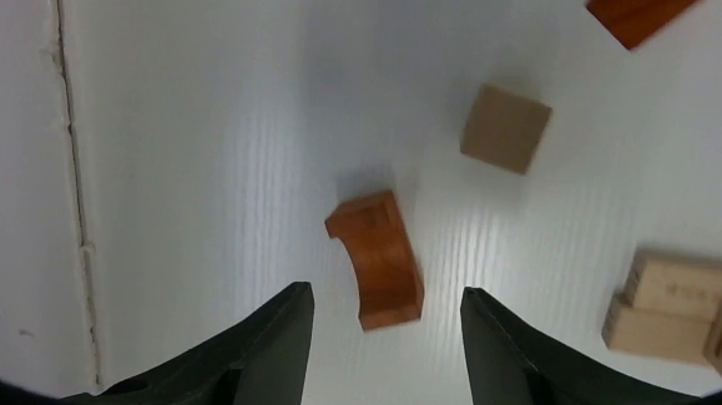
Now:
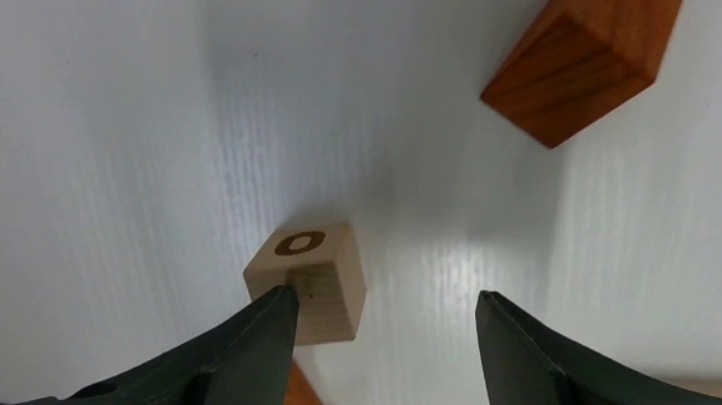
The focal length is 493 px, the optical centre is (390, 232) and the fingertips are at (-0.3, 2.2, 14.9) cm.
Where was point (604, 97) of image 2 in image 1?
out of view
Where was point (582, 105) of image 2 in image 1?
[663, 6]
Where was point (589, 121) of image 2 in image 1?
[665, 21]
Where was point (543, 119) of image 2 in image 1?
[630, 22]
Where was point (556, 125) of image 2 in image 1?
[640, 26]
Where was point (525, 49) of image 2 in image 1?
out of view
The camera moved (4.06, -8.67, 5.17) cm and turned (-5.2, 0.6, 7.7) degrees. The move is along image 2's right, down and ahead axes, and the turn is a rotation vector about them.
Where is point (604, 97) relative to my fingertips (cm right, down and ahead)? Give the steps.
In image 1: out of view, so can't triangulate
Estimated depth ≈ 13.0 cm
Right of the camera = (x − centre x) × depth ÷ focal length = (604 − 390) × 13.0 ÷ 493 = 5.6 cm
Down from the camera = (y − centre y) × depth ÷ focal length = (97 − 232) × 13.0 ÷ 493 = -3.6 cm
Offset = (right, down, depth) − fingertips = (5.6, -3.6, 13.0) − (-0.3, 2.2, 14.9) = (5.9, -5.8, -1.9) cm
Would the fingertips close on that exact spot? no
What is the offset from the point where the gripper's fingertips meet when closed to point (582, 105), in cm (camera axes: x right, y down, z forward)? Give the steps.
In image 1: (663, 6)
Lens distortion: small
Without the rotation = (663, 6) rotated by (5.2, -0.6, -7.7) degrees = (633, -86)
Parallax in y = -86 − 105 = -191 px
Pixels from centre = -86 − 232 = -318 px
Depth = (focal length × move down − pixels from centre × move ahead) ÷ parallax = (493 × (-8.67) − (-318) × 5.17) ÷ (-191) = (-4274.31 − (-1644.06)) ÷ (-191) = -2630.25 ÷ (-191) = 13.8 cm
Right of the camera = (x − centre x) × depth ÷ focal length = (582 − 390) × 13.8 ÷ 493 = 5.4 cm
Down from the camera = (y − centre y) × depth ÷ focal length = (105 − 232) × 13.8 ÷ 493 = -3.6 cm
Offset = (right, down, depth) − fingertips = (5.4, -3.6, 13.8) − (-0.3, 2.2, 14.9) = (5.7, -5.8, -1.1) cm
Would the fingertips close on that exact spot? no
